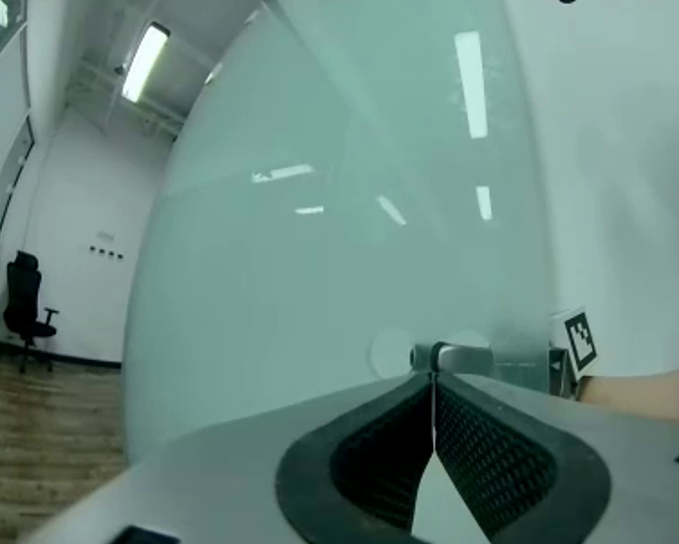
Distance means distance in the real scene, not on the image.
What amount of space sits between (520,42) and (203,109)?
0.891 meters

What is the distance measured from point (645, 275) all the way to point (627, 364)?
0.414ft

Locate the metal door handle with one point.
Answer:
(486, 364)

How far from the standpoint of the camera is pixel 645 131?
0.213 meters

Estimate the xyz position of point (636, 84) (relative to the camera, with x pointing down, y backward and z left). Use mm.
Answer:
(-330, -216, -488)

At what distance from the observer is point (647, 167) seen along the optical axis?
0.215 m

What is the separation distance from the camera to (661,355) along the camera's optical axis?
0.187 metres

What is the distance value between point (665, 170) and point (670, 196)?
0.044m

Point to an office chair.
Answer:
(26, 309)

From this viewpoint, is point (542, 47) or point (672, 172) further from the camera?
point (542, 47)

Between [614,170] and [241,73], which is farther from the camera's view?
[241,73]

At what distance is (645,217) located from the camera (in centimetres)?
21.8

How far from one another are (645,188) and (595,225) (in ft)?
0.348

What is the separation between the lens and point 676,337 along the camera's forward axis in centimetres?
17.8

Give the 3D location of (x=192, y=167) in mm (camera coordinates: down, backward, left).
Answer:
(-282, -755, 434)

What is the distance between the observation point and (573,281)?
11.07 inches

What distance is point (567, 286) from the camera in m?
0.285

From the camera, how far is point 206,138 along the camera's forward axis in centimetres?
76.6
